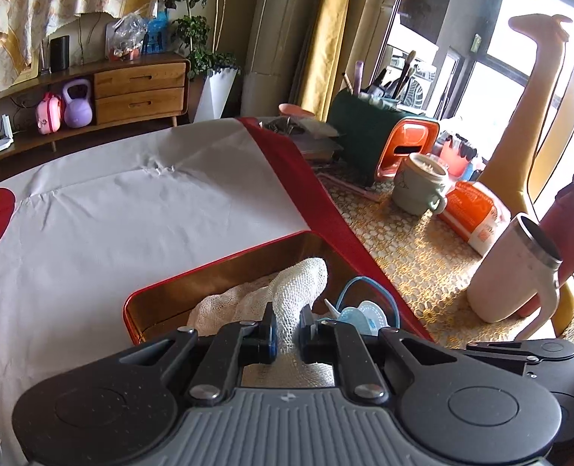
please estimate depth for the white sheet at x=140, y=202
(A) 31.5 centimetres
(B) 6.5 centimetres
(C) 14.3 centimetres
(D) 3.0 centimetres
A
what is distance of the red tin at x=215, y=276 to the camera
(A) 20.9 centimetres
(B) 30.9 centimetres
A
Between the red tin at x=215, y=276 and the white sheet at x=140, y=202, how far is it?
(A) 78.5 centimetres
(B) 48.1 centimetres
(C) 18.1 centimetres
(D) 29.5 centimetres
C
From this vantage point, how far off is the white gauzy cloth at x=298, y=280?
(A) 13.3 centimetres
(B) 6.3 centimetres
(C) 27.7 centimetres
A
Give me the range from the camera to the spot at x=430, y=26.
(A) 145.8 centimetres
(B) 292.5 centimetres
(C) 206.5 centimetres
A
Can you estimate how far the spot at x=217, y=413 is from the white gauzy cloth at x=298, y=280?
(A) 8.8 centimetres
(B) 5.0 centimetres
A
